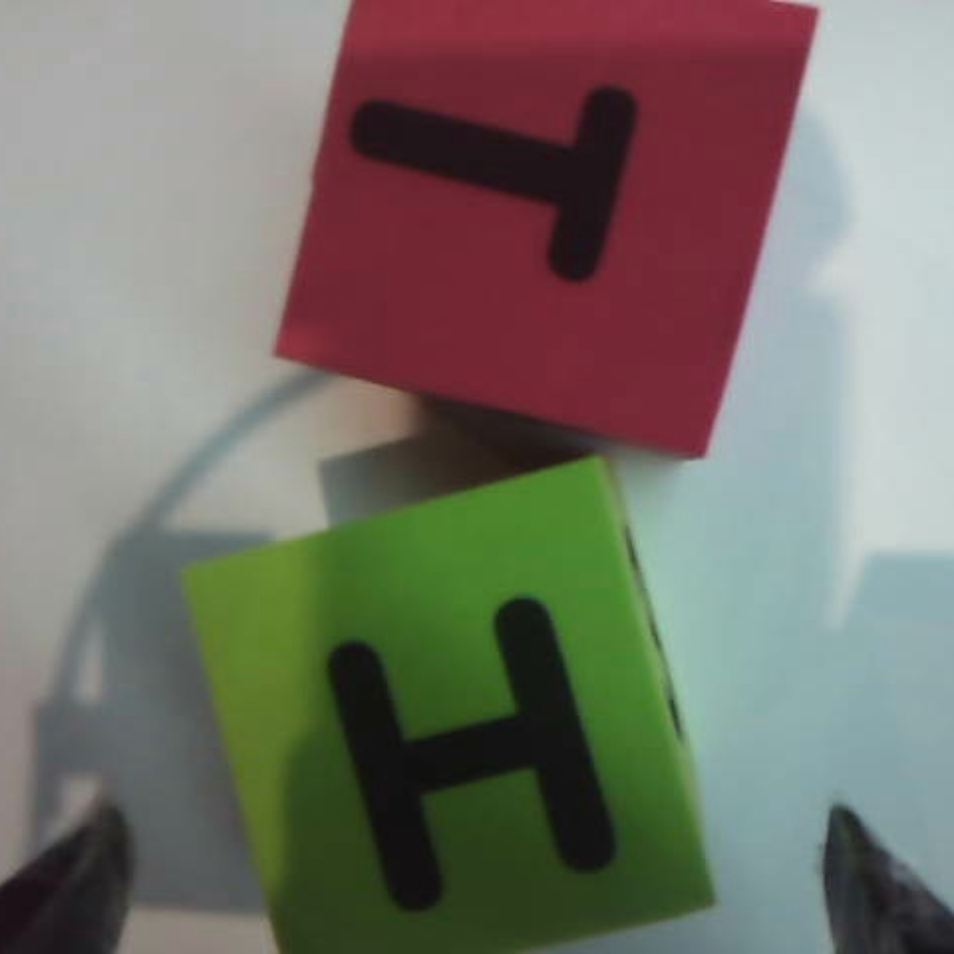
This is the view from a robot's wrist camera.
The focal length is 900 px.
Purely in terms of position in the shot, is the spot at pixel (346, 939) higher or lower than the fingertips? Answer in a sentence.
The spot at pixel (346, 939) is lower in the shot.

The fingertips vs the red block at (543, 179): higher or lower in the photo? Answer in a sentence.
In the photo, the fingertips appear lower than the red block at (543, 179).

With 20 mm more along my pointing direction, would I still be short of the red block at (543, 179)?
Yes.

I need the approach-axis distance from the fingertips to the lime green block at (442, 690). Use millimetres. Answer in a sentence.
Projected onto the approach axis, the distance from the fingertips to the lime green block at (442, 690) comes to 13 mm.

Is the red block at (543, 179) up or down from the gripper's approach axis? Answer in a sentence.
In gripper coordinates, the vertical direction toward the red block at (543, 179) is up.

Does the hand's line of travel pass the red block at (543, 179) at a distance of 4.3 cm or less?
No.

